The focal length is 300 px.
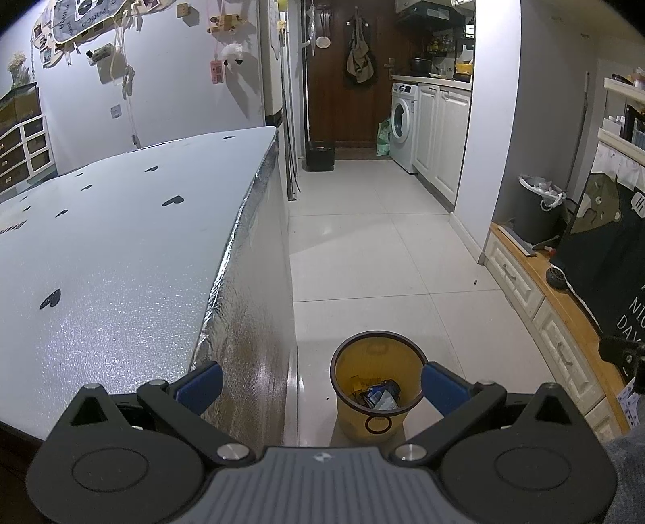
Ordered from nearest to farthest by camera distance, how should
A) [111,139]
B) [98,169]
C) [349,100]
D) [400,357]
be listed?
1. [98,169]
2. [400,357]
3. [111,139]
4. [349,100]

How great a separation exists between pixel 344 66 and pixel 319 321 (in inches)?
109.78

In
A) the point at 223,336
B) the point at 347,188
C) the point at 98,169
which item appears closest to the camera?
the point at 223,336

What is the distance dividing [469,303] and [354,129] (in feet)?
8.28

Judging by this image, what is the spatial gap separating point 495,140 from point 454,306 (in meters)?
0.85

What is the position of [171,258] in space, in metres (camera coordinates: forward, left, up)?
(0.210, 0.115, 0.027)

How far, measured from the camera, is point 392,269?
145.4 cm

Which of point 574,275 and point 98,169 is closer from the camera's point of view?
point 98,169

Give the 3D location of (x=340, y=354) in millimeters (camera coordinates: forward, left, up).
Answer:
(771, -48, -154)

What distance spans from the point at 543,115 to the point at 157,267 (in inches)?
60.89

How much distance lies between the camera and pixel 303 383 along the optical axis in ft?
3.25

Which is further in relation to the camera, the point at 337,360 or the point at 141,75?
the point at 141,75

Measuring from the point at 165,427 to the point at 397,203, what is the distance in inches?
85.05

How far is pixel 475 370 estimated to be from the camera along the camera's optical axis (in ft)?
3.27

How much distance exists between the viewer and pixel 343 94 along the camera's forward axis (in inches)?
105.15

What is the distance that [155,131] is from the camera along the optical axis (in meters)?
1.02

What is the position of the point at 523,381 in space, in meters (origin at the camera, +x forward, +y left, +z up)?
(0.931, -0.773, -0.333)

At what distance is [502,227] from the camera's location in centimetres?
127.1

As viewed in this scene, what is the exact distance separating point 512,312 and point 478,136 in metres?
0.94

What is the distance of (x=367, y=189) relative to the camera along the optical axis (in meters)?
2.24

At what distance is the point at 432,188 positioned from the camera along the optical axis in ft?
7.00

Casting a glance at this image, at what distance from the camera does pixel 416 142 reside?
225.0cm

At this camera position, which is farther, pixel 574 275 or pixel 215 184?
pixel 574 275
